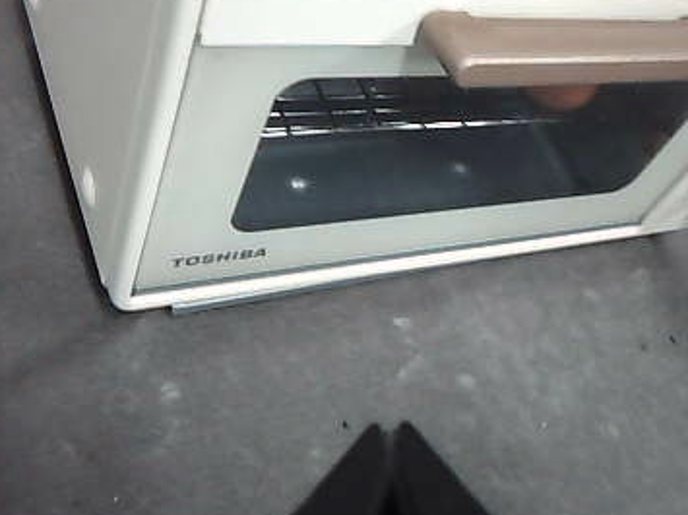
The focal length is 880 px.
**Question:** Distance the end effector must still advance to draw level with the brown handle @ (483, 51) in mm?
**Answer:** About 182 millimeters, forward only.

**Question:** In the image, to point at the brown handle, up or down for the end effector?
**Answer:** Shift up.

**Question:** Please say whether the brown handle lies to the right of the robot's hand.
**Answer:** Yep

